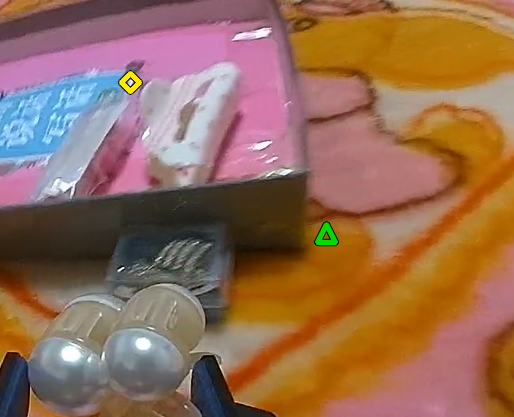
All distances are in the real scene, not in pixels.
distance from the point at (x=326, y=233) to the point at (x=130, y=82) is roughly 16.9 centimeters
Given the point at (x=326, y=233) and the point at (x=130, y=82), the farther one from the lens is the point at (x=130, y=82).
